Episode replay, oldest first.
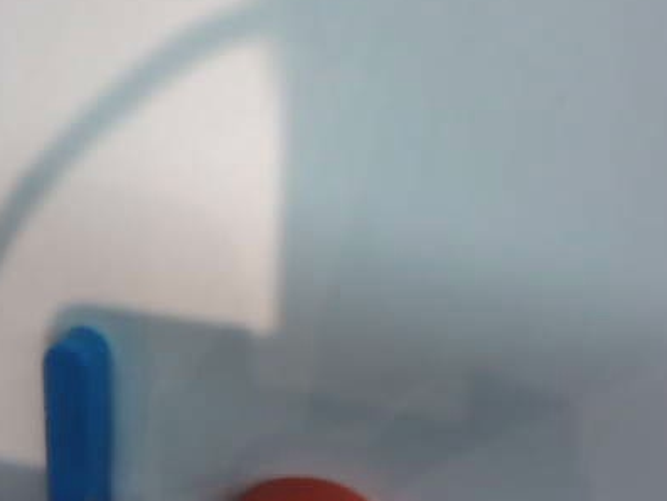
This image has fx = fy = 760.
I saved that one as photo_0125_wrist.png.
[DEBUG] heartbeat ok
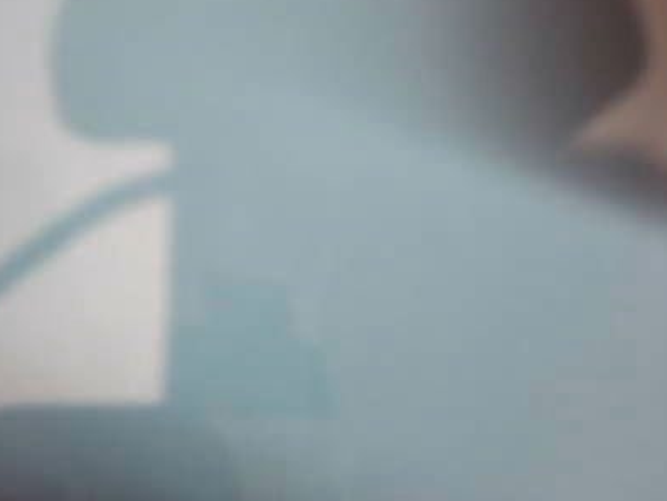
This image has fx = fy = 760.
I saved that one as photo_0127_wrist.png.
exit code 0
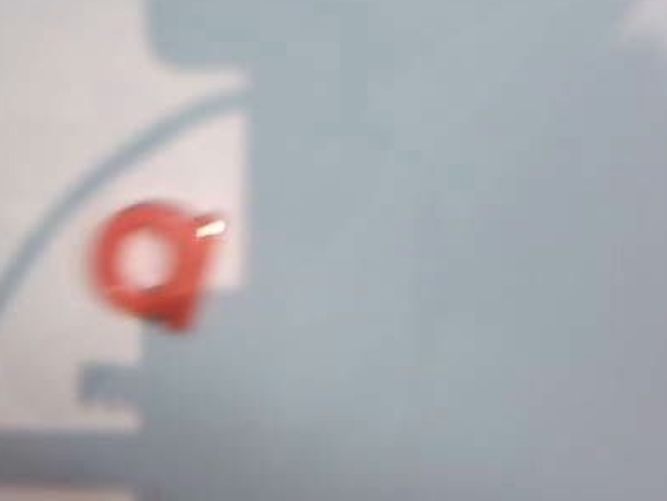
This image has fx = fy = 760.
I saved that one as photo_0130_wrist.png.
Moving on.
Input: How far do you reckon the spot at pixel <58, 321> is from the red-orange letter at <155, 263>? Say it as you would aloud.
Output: Twenty-three millimetres.
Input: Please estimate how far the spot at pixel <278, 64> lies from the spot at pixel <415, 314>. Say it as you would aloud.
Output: Fifty-two millimetres.
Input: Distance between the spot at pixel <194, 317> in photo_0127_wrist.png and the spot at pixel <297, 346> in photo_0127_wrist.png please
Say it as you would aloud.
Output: Sixteen millimetres.
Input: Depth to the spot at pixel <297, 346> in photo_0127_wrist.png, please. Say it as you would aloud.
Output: One hundred twelve millimetres.
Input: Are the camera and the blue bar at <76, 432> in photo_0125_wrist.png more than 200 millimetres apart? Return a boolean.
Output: False
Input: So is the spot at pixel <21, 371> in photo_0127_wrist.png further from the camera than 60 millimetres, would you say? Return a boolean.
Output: True
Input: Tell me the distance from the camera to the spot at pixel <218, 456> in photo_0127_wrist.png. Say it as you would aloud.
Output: One hundred thirteen millimetres.
